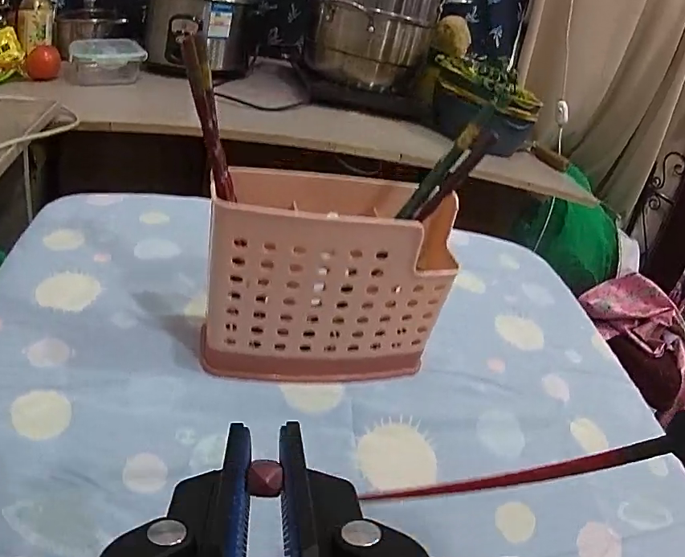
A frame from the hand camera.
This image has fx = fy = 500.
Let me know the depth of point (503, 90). 876 millimetres
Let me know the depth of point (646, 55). 1187 millimetres
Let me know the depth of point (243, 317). 346 millimetres
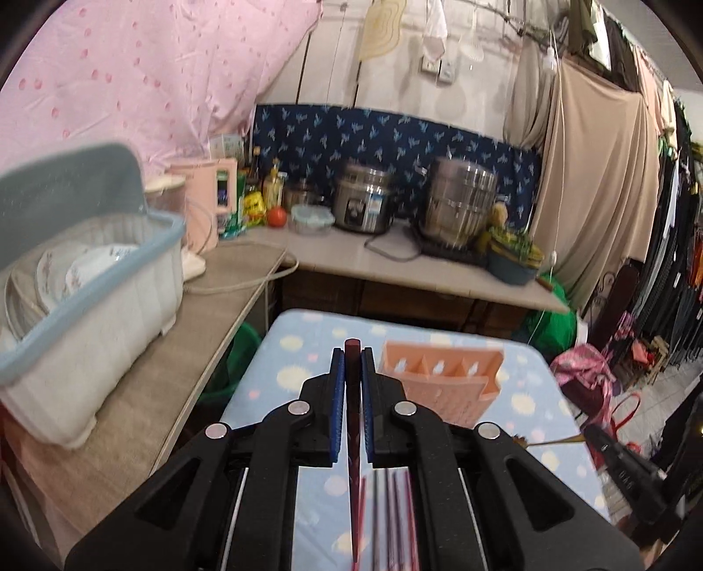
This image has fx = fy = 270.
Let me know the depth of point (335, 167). 1204 millimetres
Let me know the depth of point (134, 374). 291 millimetres
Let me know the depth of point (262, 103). 1091 millimetres
